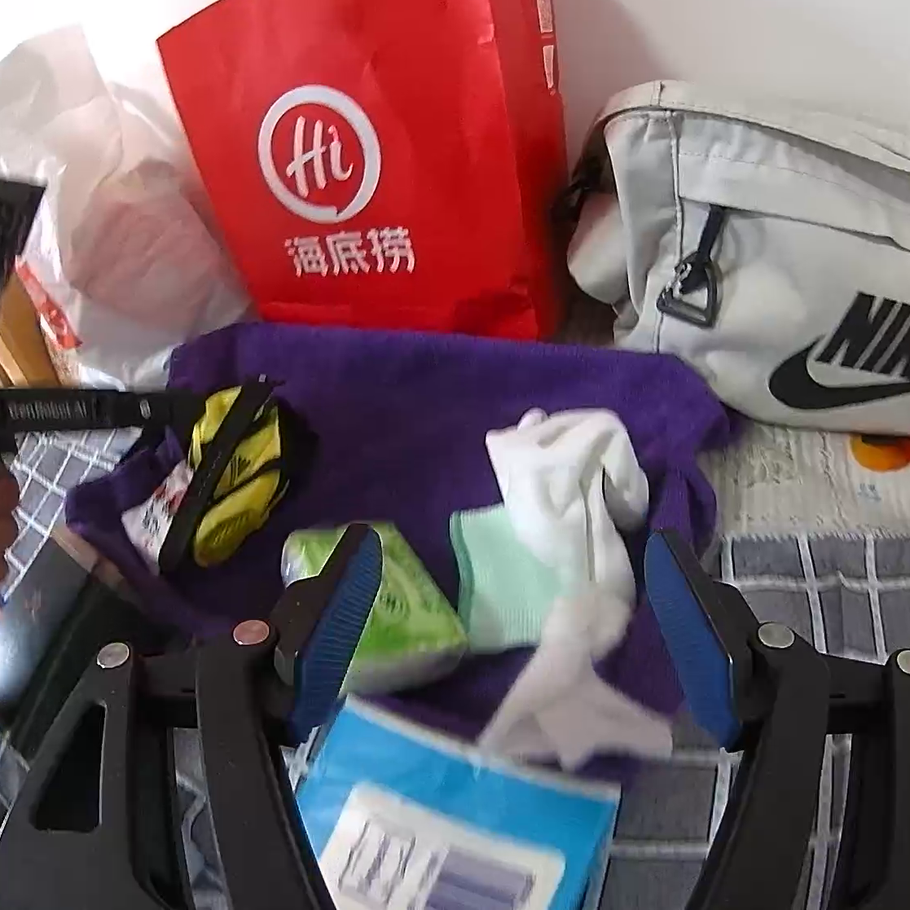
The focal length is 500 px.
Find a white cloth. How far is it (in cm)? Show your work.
Location: (569, 474)
Opposite edges: (516, 533), (646, 479)
Size in the image = sqrt((646 - 516)^2 + (533 - 479)^2) = 141 px
Physical size ≈ 5.7 cm
Depth = focal length * physical size / size in the image = 500 * 5.7 / 141 = 20.2 cm
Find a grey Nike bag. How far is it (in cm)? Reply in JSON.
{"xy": [845, 275], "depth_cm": 19.9}
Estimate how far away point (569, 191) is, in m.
0.30
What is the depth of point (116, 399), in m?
0.16
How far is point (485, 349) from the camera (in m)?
0.29
